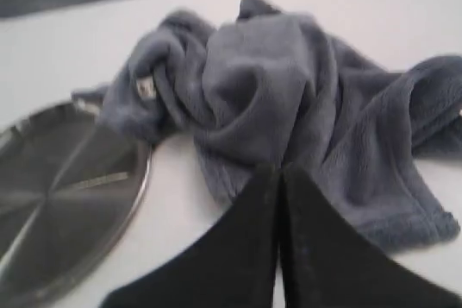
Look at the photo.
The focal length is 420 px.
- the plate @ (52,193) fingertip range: 42.6 centimetres
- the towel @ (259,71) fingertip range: 25.6 centimetres
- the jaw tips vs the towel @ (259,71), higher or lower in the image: lower
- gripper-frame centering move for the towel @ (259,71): 1.3 centimetres to the left / 3.4 centimetres down
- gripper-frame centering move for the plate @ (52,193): 23.9 centimetres to the left / 18.5 centimetres down
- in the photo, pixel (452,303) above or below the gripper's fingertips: below
